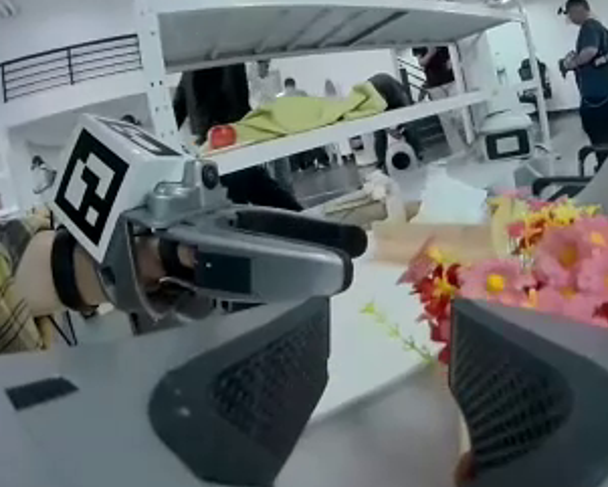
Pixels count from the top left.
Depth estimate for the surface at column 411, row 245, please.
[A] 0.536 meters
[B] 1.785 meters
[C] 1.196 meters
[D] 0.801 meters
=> [A]
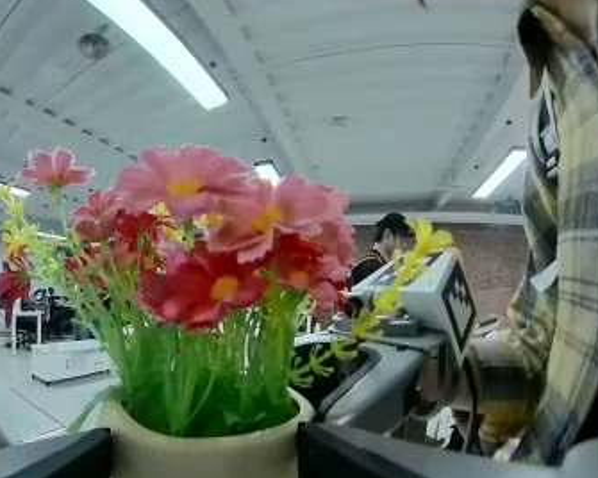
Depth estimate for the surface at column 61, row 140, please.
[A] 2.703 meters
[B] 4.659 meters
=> [A]
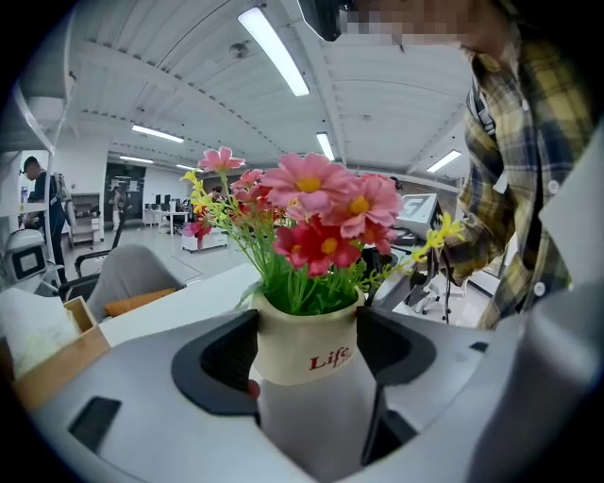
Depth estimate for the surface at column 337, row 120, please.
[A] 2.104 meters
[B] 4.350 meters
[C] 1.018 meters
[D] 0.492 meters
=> [A]
